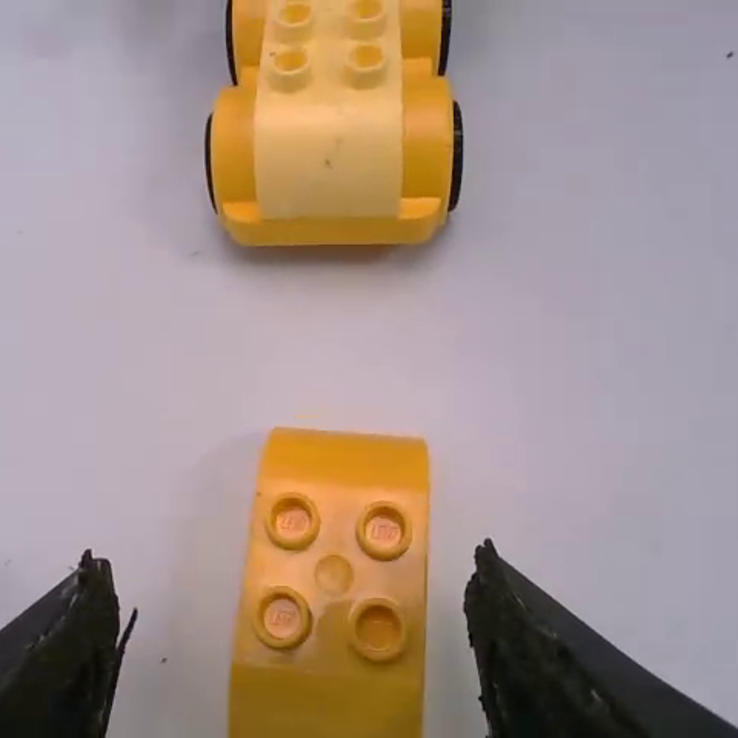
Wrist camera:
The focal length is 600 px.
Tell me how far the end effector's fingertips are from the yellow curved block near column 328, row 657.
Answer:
Approximately 1.3 cm
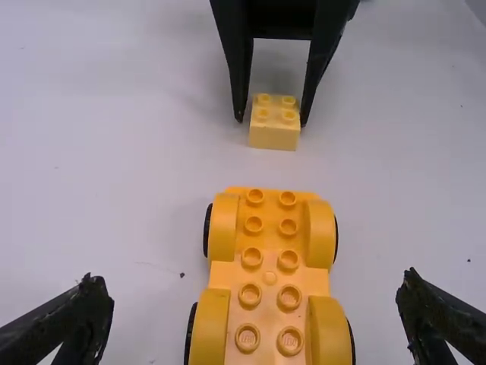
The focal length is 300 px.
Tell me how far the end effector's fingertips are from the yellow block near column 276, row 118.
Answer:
Approximately 12.8 cm
